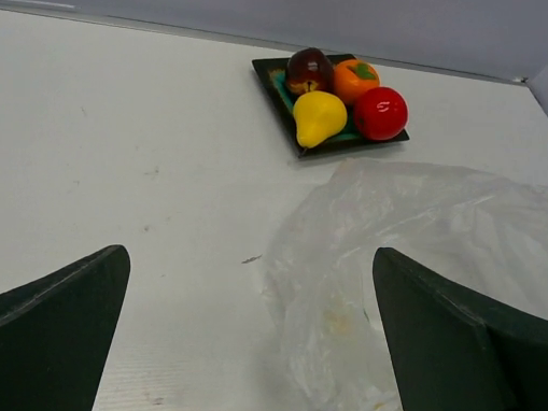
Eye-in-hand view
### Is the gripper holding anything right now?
No, nothing appears to be held.

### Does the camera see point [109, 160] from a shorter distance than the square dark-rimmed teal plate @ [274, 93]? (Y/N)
Y

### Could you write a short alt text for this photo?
A gripper reaches over a white table with a crumpled translucent plastic sheet or bag and a square plate of colorful fruit.

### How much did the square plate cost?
I can't tell the plate's price from a photo.

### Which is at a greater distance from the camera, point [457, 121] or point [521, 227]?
point [457, 121]

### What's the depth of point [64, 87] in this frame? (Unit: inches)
23 in

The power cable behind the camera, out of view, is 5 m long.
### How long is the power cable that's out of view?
5 m

